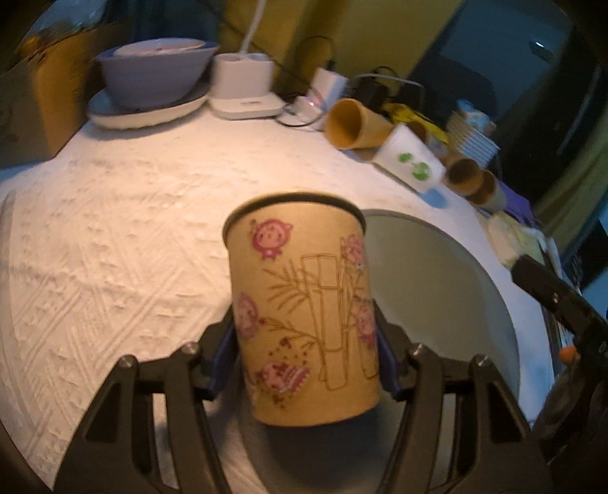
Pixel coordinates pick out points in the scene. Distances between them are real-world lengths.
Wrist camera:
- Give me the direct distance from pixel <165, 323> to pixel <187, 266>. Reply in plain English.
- 0.040 m
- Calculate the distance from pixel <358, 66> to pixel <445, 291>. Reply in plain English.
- They're about 0.352 m apart.
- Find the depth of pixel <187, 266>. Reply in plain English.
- Close to 0.133 m.
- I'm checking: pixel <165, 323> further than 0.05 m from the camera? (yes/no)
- yes
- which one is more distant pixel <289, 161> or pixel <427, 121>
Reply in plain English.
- The farther one is pixel <427, 121>.
